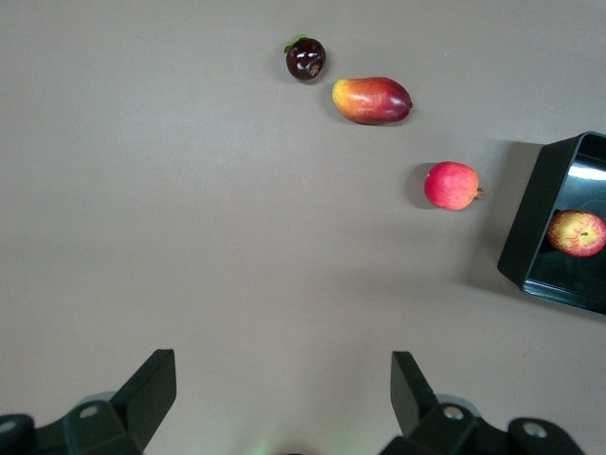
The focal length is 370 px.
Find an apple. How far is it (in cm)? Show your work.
Location: (575, 231)
Edges: (576, 209), (576, 256)
Apparent span = 256 - 209 = 47 px
Physical span ≈ 7.2 cm
Depth = focal length · physical span / apparent span = 370 · 7.2 / 47 = 56.7 cm
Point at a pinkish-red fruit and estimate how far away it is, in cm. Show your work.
Location: (451, 182)
Edges: (449, 208), (458, 163)
Apparent span = √((458 - 449)² + (208 - 163)²) = 46 px
Physical span ≈ 7.0 cm
Depth = focal length · physical span / apparent span = 370 · 7.0 / 46 = 56.3 cm
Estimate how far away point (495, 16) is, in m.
0.569
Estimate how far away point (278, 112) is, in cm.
61.0
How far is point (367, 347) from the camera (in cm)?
67.1
